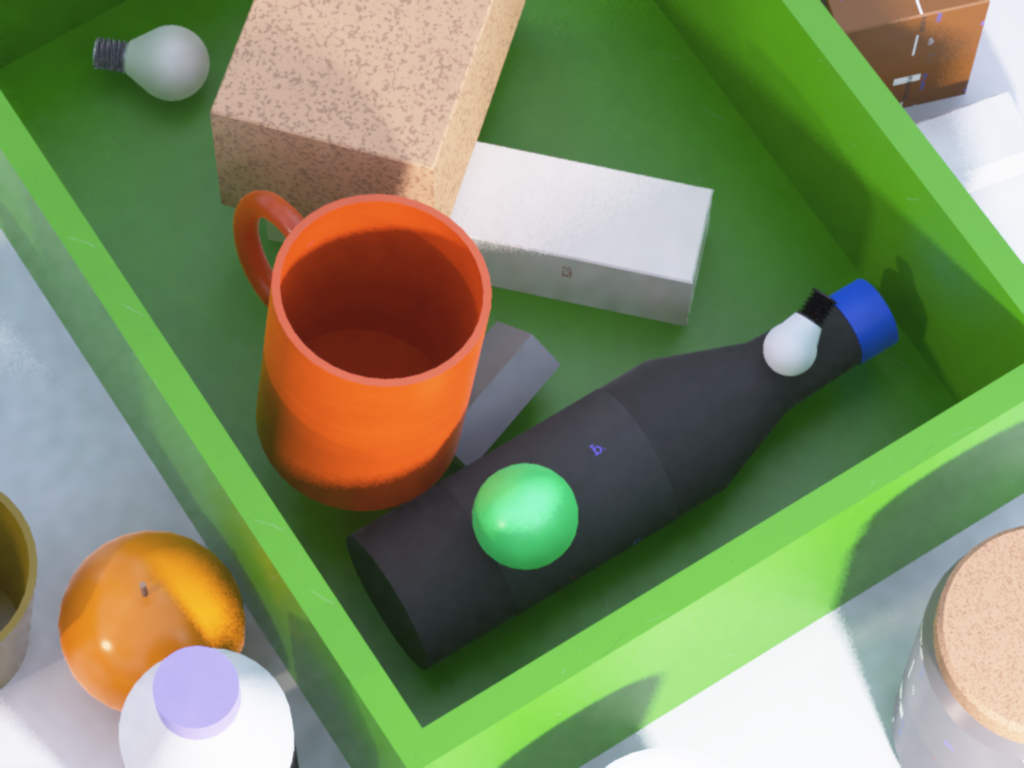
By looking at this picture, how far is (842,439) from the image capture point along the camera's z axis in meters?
1.413

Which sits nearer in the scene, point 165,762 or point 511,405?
point 165,762

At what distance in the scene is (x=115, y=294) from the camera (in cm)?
130.7

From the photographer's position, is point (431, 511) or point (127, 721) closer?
point (127, 721)

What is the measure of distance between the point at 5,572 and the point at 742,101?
0.363 meters

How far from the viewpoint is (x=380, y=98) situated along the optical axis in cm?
134.2

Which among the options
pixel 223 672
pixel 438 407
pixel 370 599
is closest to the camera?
pixel 223 672

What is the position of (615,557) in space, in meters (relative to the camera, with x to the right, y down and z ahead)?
(0.041, 0.069, 1.392)

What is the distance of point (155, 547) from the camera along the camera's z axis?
1.330 meters

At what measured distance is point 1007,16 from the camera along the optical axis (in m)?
1.496

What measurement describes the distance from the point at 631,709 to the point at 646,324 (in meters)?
0.179

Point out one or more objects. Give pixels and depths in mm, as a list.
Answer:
- bulb (798, 336): 1359 mm
- mug (367, 321): 1374 mm

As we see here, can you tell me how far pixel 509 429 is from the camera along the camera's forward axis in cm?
141.4

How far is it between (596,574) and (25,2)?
33.5 centimetres

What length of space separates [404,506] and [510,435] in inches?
3.16

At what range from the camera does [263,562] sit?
1283 millimetres

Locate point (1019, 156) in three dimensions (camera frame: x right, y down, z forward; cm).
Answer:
(21.0, -9.4, 144.8)

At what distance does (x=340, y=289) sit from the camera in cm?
134.9
